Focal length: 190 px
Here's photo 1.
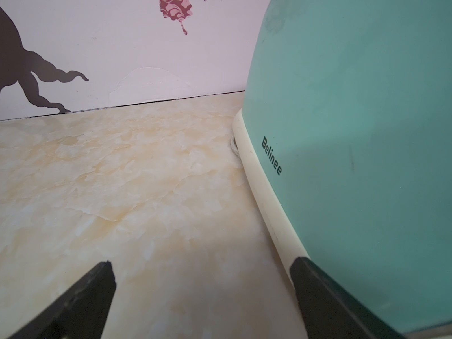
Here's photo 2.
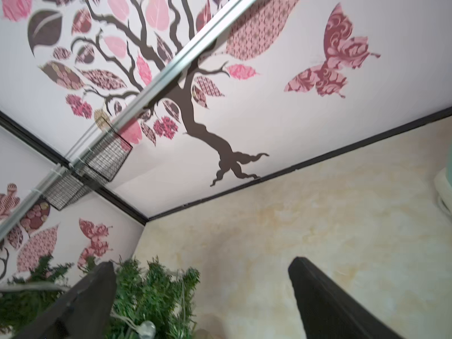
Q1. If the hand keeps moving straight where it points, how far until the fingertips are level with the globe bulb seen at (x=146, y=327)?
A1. 2.6 in

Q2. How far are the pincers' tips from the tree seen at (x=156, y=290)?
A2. 9.7 in

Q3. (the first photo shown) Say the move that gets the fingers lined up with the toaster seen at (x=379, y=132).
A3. right by 3.3 in, up by 2.3 in

